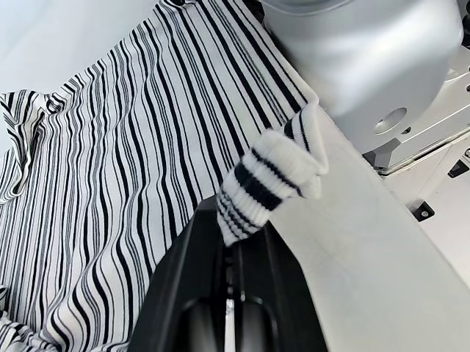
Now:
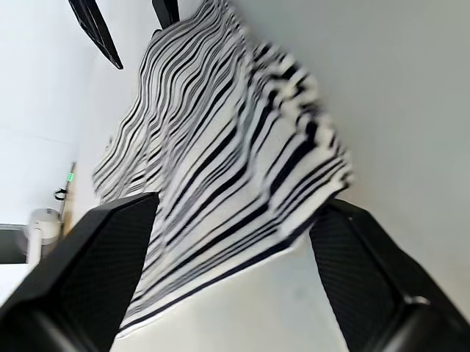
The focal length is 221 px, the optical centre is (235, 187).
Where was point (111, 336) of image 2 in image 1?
on the gripper
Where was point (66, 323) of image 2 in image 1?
on the gripper
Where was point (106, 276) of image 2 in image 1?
on the gripper
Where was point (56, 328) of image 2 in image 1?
on the gripper
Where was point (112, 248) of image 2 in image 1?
on the gripper
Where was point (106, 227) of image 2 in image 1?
on the gripper
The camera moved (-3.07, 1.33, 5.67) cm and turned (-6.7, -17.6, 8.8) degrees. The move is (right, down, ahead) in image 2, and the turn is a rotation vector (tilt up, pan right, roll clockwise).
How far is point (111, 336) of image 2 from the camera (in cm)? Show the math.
Same point in image 1: it moves with the camera, so can't triangulate
Depth by eye ≈ 6.4 cm
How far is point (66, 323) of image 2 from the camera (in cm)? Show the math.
Same point in image 1: it moves with the camera, so can't triangulate
Depth by eye ≈ 4.8 cm
